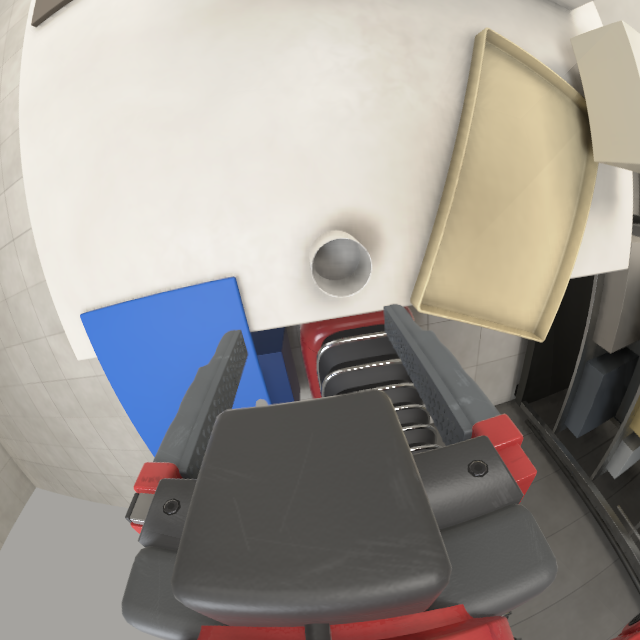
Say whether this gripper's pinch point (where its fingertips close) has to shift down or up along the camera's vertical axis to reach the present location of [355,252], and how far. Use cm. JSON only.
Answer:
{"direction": "up", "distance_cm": 9.6}

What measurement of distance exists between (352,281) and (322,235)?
70mm

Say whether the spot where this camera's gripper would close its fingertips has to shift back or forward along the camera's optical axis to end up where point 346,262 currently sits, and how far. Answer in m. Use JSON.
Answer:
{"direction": "forward", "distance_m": 0.225}

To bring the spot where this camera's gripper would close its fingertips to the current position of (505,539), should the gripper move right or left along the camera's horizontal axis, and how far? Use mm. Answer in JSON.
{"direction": "right", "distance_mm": 35}

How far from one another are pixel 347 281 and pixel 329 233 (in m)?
0.068

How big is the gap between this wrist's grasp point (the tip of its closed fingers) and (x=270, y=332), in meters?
1.061

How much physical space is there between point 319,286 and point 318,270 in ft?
0.208

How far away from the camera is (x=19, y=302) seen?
112.9 centimetres

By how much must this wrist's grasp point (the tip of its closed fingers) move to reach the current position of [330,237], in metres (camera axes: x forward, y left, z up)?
(0.160, -0.015, 0.100)

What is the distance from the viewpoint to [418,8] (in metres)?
0.241

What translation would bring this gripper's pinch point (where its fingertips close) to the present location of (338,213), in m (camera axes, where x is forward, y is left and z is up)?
(0.200, -0.027, 0.144)

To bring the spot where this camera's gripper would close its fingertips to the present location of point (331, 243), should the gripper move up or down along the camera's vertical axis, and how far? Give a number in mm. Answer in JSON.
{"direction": "up", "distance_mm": 107}

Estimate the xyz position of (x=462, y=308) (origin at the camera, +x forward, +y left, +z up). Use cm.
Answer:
(42.9, -22.3, 1.8)

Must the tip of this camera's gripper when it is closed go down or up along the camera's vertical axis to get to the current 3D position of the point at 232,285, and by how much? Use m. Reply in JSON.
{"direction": "up", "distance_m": 0.053}

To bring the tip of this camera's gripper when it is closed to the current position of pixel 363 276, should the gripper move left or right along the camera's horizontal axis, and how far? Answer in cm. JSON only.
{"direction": "right", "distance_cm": 5.6}

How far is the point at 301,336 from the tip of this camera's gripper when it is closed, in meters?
0.942

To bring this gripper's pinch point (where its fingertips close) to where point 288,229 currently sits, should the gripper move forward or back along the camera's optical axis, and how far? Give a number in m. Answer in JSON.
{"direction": "forward", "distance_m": 0.205}

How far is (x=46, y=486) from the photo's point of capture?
189.4cm

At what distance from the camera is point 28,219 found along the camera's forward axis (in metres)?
0.961

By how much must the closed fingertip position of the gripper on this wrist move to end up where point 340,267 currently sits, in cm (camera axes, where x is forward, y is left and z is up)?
(22.7, -3.1, 7.7)
